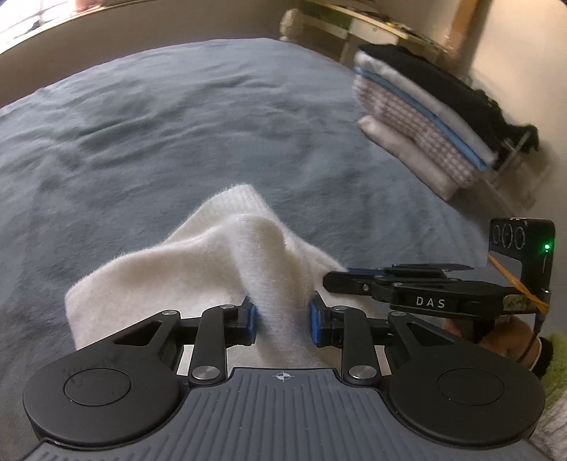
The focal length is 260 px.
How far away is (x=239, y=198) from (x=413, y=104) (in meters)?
0.367

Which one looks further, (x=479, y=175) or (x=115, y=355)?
(x=479, y=175)

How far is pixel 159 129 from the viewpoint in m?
0.384

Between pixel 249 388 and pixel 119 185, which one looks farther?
pixel 119 185

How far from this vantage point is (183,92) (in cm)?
46.1

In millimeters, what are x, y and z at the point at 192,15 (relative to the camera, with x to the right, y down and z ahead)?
(-501, -1186, 1021)

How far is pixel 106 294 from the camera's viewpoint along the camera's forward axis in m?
0.180

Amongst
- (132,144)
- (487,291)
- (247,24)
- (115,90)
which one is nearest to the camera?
(487,291)

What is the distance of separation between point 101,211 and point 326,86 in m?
0.578

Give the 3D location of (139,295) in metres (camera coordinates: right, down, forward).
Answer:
(-0.113, 0.048, 0.184)

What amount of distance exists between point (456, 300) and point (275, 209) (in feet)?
0.766

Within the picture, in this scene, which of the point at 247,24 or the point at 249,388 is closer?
the point at 249,388

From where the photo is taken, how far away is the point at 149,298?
0.183 meters

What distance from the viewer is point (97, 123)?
0.371 meters

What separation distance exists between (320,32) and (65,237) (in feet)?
5.193

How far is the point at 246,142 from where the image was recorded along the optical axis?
15.69 inches

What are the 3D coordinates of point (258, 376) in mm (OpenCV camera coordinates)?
(-7, 40, 66)

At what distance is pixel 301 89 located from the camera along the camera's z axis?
551 mm

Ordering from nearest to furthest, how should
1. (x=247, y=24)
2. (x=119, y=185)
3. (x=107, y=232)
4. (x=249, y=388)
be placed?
(x=249, y=388)
(x=107, y=232)
(x=119, y=185)
(x=247, y=24)

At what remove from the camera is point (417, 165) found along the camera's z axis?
0.434 metres

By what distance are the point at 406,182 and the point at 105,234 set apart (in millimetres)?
458

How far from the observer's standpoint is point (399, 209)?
37.4cm

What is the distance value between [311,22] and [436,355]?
1713 mm
